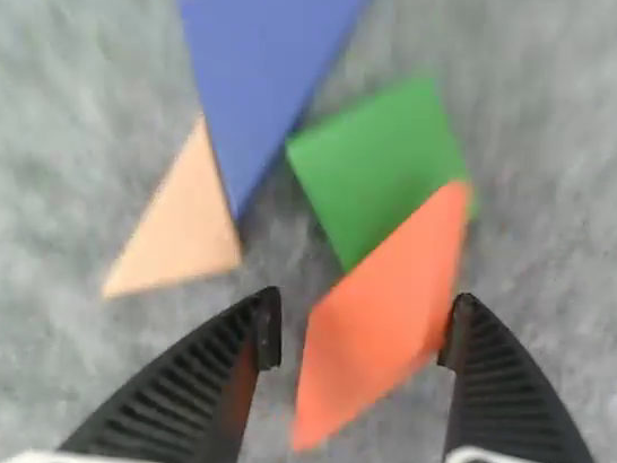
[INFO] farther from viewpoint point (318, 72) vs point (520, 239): point (520, 239)
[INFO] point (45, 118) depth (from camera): 12.0cm
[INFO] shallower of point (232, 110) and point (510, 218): point (232, 110)
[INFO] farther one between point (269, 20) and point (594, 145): point (594, 145)
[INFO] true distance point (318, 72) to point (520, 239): 7.0cm
